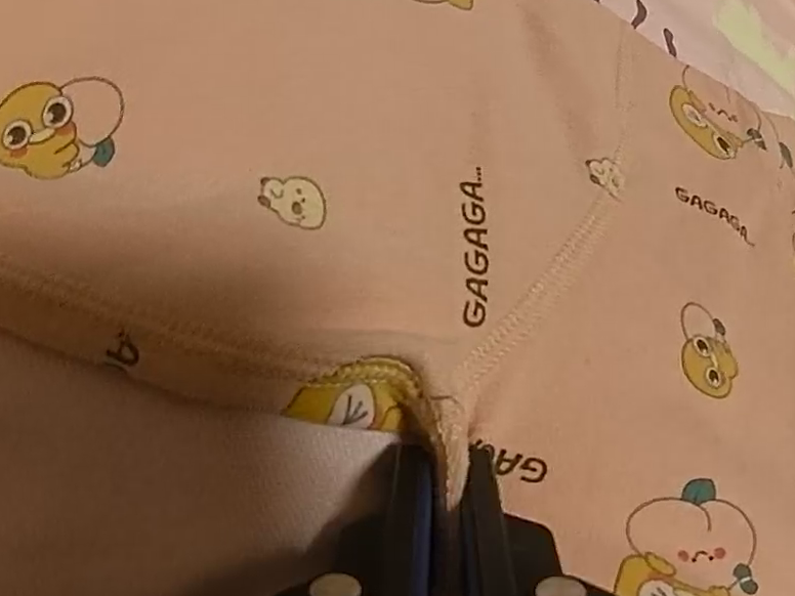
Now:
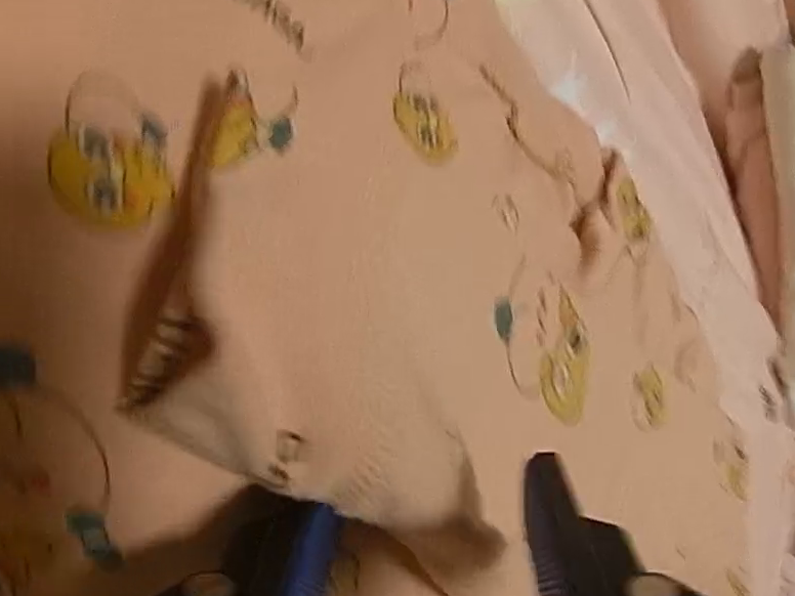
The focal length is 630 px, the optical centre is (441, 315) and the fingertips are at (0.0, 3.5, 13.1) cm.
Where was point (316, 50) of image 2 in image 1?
[755, 240]
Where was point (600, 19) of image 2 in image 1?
out of view
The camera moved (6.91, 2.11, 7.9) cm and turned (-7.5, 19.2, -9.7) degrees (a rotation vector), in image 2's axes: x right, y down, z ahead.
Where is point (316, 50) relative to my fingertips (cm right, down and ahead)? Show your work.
Same point in image 1: (755, 240)
Lens distortion: too large to triangulate
Depth ~ 12.9 cm
Right of the camera ~ -2.8 cm
Down from the camera ~ -5.9 cm
From the fingertips = (right, down, depth) - fingertips = (-2.8, -5.9, 12.9) - (0.0, 3.5, 13.1) = (-2.8, -9.4, -0.2) cm
Between the fingers? no
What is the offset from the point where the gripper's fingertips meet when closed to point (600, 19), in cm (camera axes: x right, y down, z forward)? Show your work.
Same point in image 1: out of view, so can't triangulate
Depth ~ 25.8 cm
Right of the camera ~ 7.3 cm
Down from the camera ~ -13.5 cm
From the fingertips = (right, down, depth) - fingertips = (7.3, -13.5, 25.8) - (0.0, 3.5, 13.1) = (7.3, -17.0, 12.7) cm
Between the fingers? no
